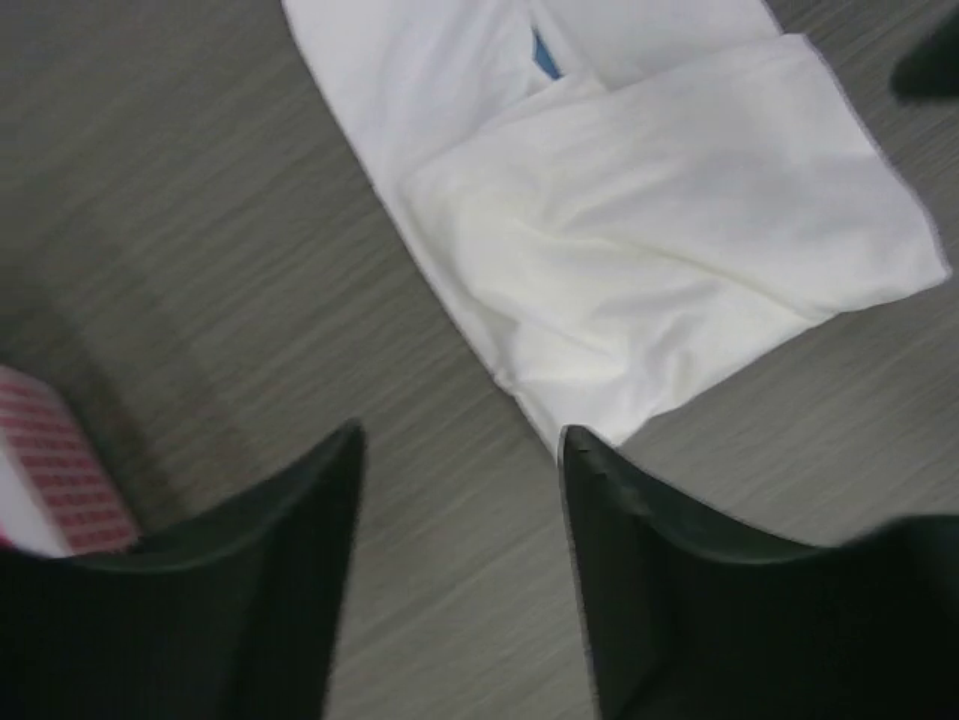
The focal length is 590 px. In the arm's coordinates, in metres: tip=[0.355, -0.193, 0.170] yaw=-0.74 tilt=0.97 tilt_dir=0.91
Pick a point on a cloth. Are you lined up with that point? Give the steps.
Cloth: at (624, 243)
Going straight down, the gripper lands at: (504, 426)
Error right in the image ≈ 0.060 m
Error up in the image ≈ 0.087 m
Image right, in the arm's axes = (cos(yaw), sin(yaw)) = (cos(-0.74), sin(-0.74)) = (0.738, -0.674)
Image up, in the arm's axes = (-sin(yaw), cos(yaw)) = (0.674, 0.738)
Move = error right × image right + error up × image up = 0.060 × (0.738, -0.674) + 0.087 × (0.674, 0.738) = (0.103, 0.024) m
Goal = tip + move = (0.355, -0.193) + (0.103, 0.024) = (0.458, -0.169) m
Length of the move = √(0.103² + 0.024²) = 0.106 m
Lined up (within 0.02 m)? 0.106 ≥ 0.02, so no
